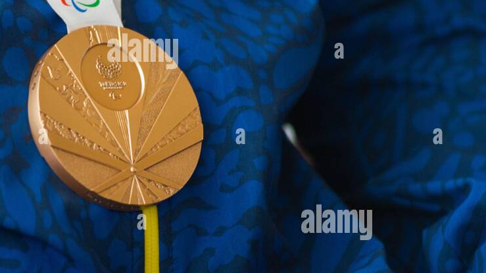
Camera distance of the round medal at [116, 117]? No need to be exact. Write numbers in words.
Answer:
fifty-nine centimetres
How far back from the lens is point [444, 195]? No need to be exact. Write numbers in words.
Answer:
sixty-seven centimetres
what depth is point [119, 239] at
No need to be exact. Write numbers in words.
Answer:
fifty-eight centimetres
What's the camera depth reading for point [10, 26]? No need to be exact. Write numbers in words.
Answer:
fifty-seven centimetres
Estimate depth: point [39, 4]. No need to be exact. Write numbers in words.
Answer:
fifty-nine centimetres
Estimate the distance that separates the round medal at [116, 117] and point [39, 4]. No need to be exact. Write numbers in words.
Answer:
six centimetres
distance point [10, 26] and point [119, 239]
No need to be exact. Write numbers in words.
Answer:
eleven centimetres
